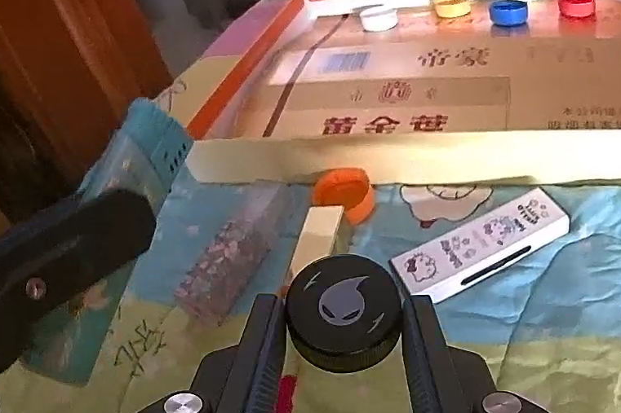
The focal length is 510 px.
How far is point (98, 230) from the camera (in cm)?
11.1
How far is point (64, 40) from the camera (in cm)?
34.1
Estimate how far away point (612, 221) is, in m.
0.202
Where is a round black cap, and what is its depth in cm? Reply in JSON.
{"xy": [345, 303], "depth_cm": 12.0}
